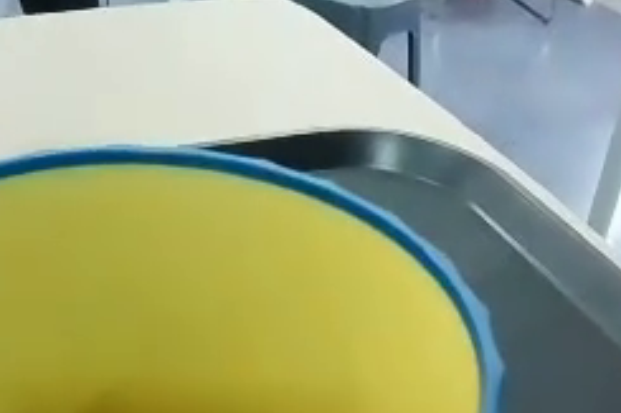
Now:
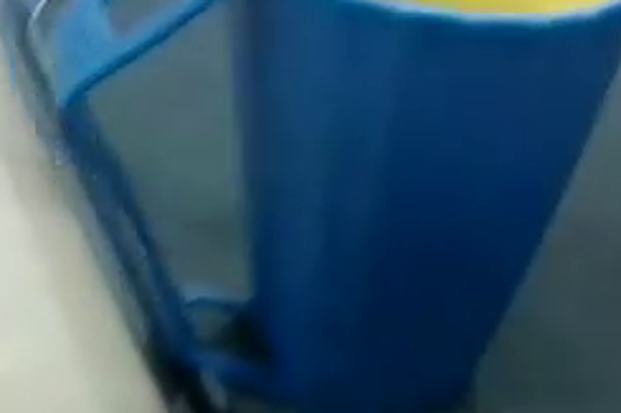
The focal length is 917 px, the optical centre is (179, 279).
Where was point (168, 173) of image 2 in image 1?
out of view
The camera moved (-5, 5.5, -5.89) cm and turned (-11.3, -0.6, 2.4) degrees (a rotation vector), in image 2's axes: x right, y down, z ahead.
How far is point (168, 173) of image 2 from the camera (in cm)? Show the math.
Same point in image 1: out of view, so can't triangulate
Estimated depth ≈ 28.1 cm
